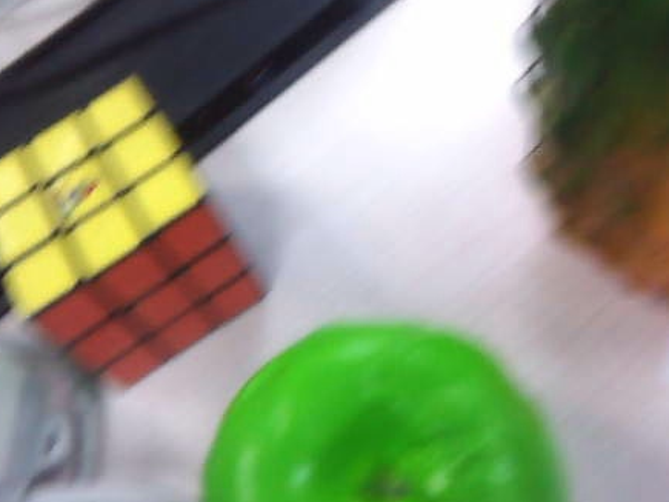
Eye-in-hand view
Tell me if point (222, 358) is nearer to the camera than 20 inches. True or false?
=> True.
please estimate depth for point (654, 351)
Give it in inches.
=> 7.8
Can you tell me whether point (94, 88) or point (199, 239) is closer to the camera?
=> point (199, 239)
I'd like the distance from the camera to point (325, 22). Give it in inches.
=> 11.1
